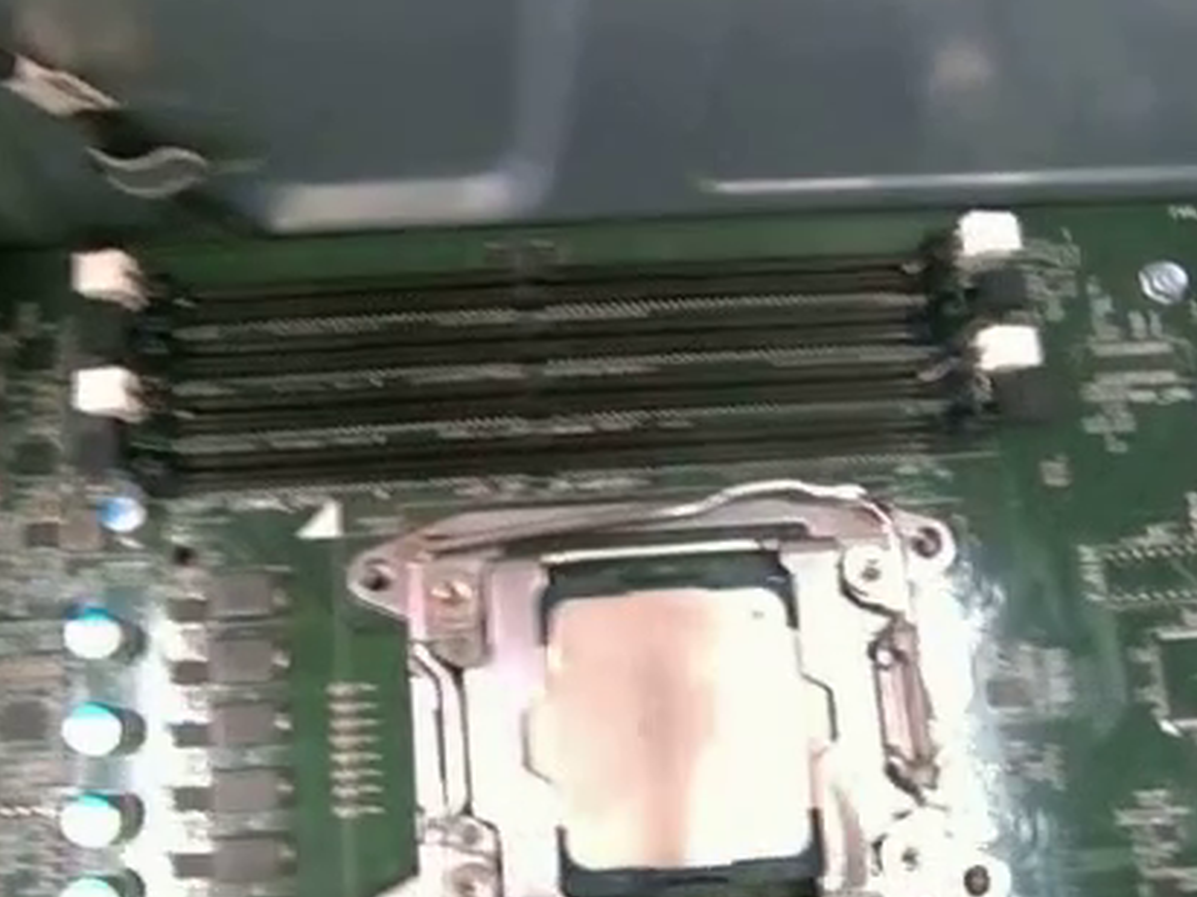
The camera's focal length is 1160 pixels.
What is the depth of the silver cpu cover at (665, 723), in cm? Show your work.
Physical size ≈ 8.3 cm
Edges: (416, 750), (923, 697)
Apparent size = √((923 - 416)² + (750 - 697)²) = 510 px
Distance from the camera = focal length · physical size / apparent size = 1160 · 8.3 / 510 = 18.9 cm
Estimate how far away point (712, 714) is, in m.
0.184
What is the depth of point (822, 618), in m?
0.189
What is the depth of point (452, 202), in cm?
20.7
